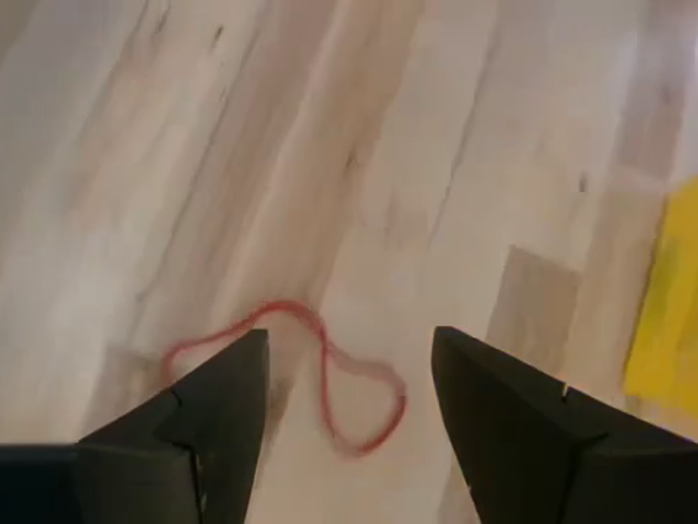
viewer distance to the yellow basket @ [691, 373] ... 21.0 centimetres.
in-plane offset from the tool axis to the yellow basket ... Right by 16.0 centimetres; down by 6.2 centimetres.
